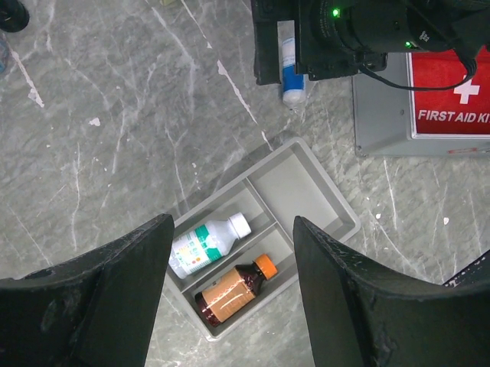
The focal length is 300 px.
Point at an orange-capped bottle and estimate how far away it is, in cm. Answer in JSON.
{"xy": [220, 301], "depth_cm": 33.9}
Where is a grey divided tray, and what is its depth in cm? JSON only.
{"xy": [288, 185], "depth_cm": 40.5}
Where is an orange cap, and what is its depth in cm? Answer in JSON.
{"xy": [264, 263], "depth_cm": 35.8}
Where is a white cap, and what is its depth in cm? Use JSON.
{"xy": [239, 222], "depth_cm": 35.6}
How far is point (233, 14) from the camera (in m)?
0.413
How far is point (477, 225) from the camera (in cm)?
43.9
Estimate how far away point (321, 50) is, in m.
0.252
